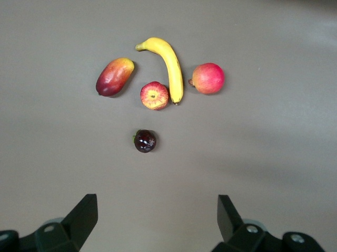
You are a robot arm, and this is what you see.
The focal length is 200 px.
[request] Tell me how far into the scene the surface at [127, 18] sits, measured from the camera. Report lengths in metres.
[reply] 0.550 m
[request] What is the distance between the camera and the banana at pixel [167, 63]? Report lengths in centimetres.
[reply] 51.7 cm
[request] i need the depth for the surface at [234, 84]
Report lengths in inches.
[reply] 21.1 in
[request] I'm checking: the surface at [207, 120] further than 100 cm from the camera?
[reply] Nope
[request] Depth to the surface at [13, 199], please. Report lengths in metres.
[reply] 0.653 m
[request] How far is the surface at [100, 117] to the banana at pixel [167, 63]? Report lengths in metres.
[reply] 0.246 m
